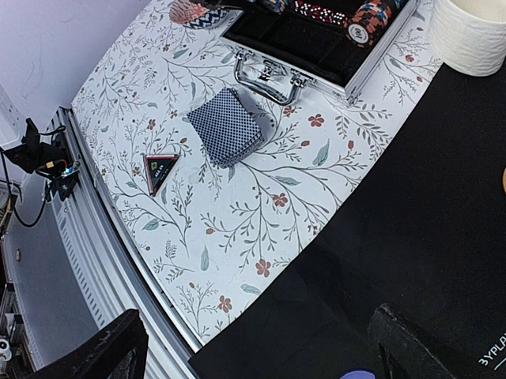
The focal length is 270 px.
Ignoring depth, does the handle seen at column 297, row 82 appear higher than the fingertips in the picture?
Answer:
Yes.
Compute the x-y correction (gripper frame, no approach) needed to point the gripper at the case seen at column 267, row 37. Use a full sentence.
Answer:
It's 18 mm to the right and 133 mm up in the gripper's frame.
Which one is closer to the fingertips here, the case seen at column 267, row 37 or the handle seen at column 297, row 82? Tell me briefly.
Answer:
That's the handle.
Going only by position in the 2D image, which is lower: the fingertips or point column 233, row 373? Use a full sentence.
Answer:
Point column 233, row 373 is lower in the 2D image.
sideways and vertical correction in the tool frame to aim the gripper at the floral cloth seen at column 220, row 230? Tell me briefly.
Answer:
You'd move 40 mm to the left and 86 mm down.
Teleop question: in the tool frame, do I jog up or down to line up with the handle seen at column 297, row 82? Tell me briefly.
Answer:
Move up.
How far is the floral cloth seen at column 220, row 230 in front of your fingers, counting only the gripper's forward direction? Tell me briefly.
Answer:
Around 192 mm to go.
